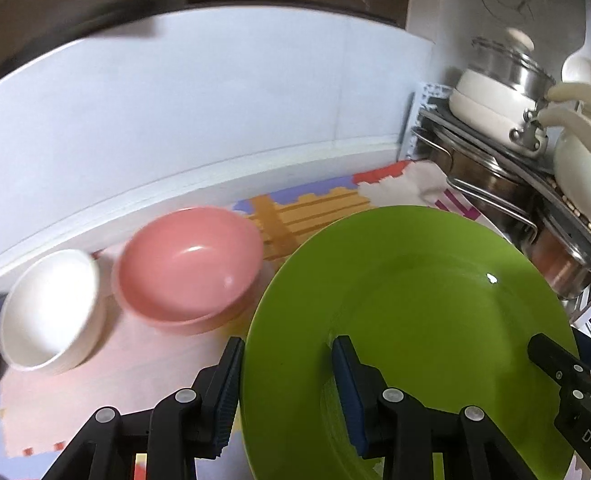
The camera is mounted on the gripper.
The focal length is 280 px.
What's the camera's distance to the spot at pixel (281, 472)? 70 millimeters
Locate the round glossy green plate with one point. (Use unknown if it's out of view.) (419, 309)
